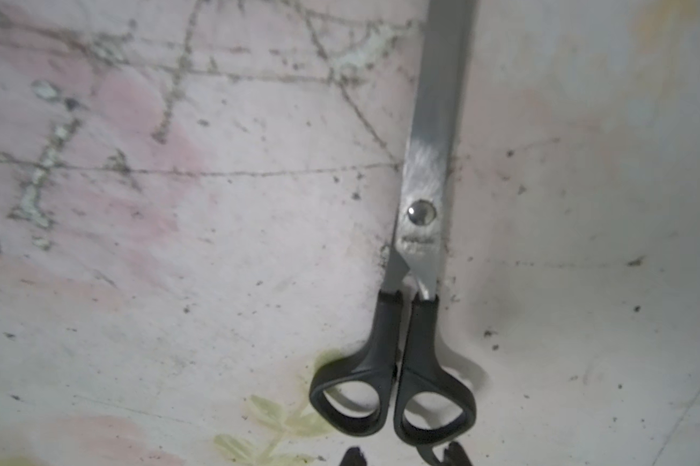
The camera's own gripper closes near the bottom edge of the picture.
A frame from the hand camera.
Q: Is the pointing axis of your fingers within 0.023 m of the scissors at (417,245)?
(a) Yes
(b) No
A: (b) No
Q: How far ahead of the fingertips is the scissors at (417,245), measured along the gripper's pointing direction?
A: 2.0 cm
